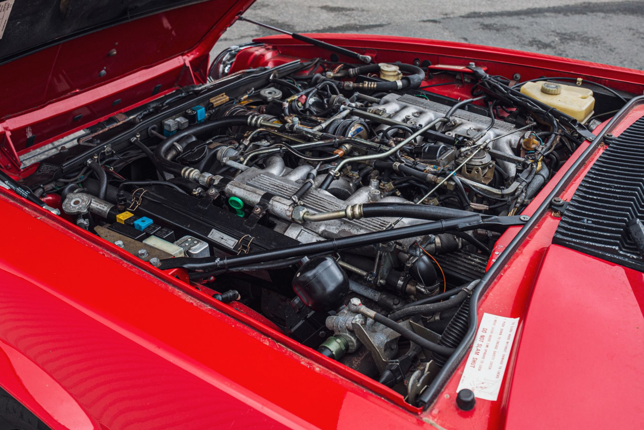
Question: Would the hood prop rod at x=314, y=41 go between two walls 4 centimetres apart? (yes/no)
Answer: Yes

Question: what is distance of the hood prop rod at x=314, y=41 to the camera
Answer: 98 inches.

